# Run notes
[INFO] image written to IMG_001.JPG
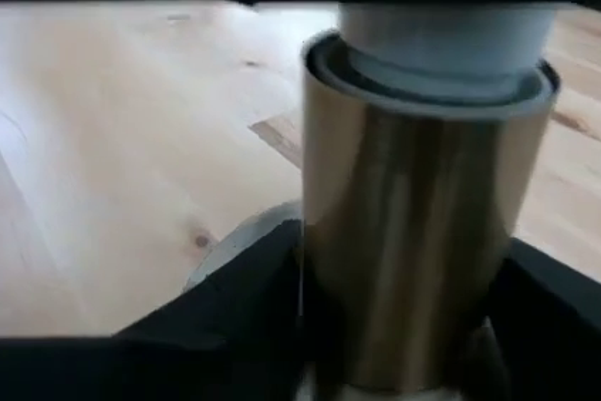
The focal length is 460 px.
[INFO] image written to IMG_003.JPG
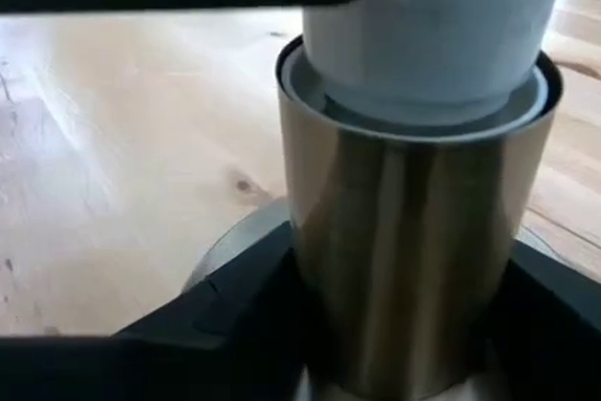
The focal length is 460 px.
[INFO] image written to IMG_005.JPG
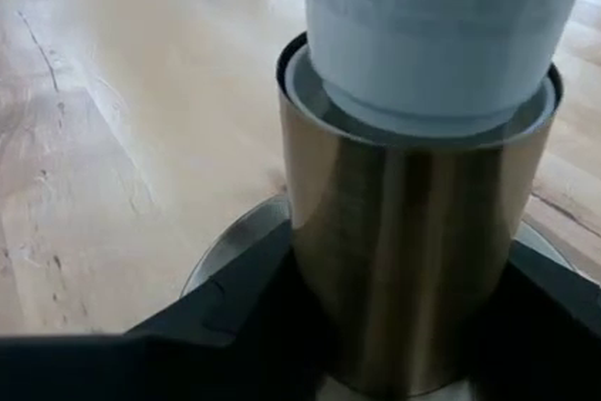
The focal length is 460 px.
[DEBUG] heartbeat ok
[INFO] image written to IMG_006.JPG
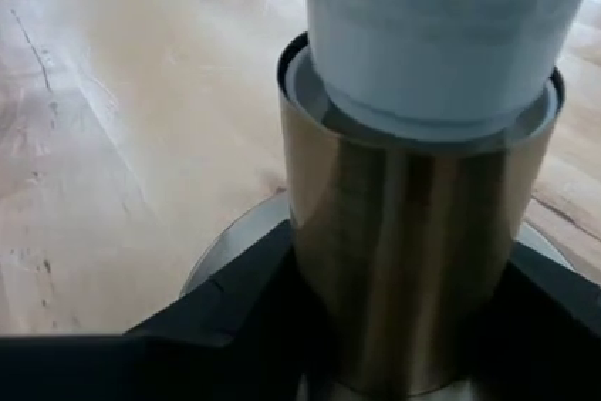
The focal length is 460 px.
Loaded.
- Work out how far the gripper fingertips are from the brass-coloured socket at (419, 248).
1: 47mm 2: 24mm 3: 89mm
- 1: 47mm
